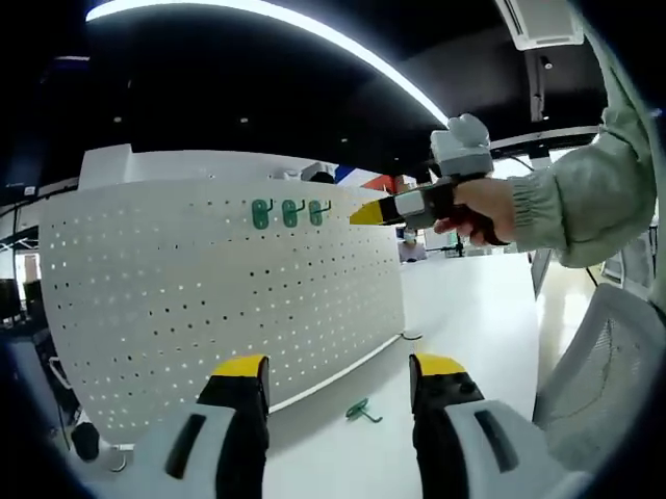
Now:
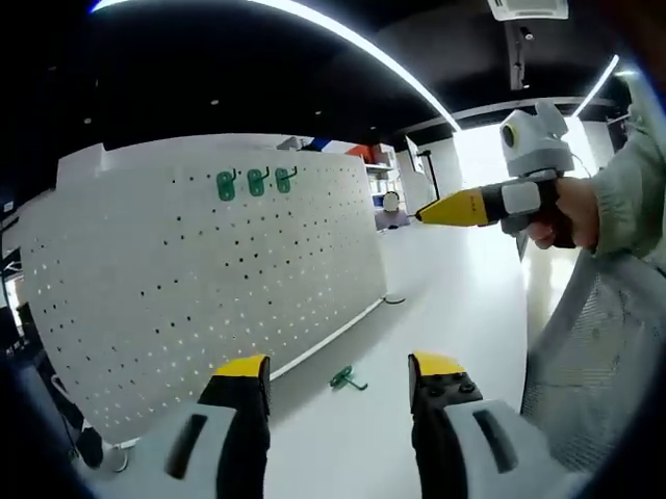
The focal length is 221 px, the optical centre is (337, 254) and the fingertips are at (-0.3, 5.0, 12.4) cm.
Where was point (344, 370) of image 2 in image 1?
[360, 402]
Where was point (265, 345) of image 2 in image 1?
[285, 371]
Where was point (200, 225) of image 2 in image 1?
[232, 248]
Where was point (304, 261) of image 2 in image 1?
[329, 294]
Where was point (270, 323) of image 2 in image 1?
[292, 352]
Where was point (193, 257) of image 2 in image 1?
[222, 280]
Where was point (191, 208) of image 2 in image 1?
[224, 231]
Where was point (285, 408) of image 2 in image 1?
[299, 434]
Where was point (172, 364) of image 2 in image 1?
[188, 381]
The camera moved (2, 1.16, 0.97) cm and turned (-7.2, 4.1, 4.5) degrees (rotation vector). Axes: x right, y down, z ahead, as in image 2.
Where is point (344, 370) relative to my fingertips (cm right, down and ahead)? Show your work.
Match in image 1: (360, 402)
Lens distortion: too large to triangulate
Depth by eye ~ 29.2 cm
Right of the camera ~ 1.0 cm
Down from the camera ~ 17.0 cm
Offset = (right, down, depth) - fingertips = (1.0, 17.0, 29.2) - (-0.3, 5.0, 12.4) = (1.3, 12.0, 16.8) cm
Would closing now pinch that exact spot? no
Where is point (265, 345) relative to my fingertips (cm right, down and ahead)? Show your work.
Match in image 1: (285, 371)
Lens distortion: too large to triangulate
Depth by eye ~ 31.5 cm
Right of the camera ~ -11.3 cm
Down from the camera ~ 14.5 cm
Offset = (right, down, depth) - fingertips = (-11.3, 14.5, 31.5) - (-0.3, 5.0, 12.4) = (-11.0, 9.5, 19.1) cm
Would closing now pinch that exact spot? no
